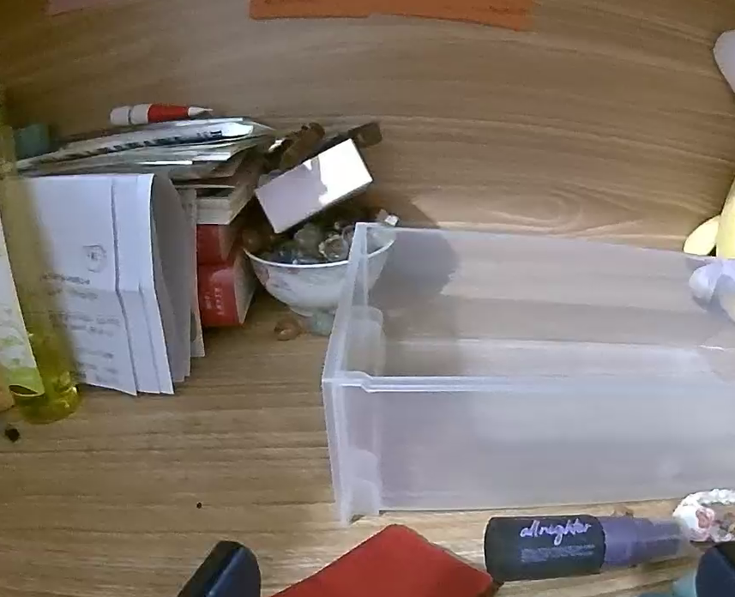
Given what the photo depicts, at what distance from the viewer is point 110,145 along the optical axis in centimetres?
29.6

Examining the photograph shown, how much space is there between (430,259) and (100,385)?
0.224m

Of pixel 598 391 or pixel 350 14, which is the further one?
pixel 350 14

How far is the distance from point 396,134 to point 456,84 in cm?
6.1

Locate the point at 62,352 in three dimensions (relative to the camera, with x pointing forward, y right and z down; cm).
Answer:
(29.3, -19.5, 2.4)

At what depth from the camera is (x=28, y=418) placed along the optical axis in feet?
0.913

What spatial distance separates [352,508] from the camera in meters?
0.214

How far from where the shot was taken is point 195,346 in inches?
13.16

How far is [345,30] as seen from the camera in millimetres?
365

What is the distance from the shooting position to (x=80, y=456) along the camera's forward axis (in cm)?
25.6

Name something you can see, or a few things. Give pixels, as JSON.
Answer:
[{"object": "clear plastic bin", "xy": [565, 392]}]

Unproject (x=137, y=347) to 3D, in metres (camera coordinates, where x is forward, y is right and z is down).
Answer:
(0.287, -0.135, 0.023)

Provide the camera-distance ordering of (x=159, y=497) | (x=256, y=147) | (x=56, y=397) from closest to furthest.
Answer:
1. (x=159, y=497)
2. (x=56, y=397)
3. (x=256, y=147)

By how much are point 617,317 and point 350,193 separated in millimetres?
202

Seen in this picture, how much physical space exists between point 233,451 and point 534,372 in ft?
0.610

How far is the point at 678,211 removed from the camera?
0.426 metres

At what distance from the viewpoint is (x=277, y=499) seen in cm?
23.0

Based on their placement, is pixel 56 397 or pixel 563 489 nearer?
pixel 563 489
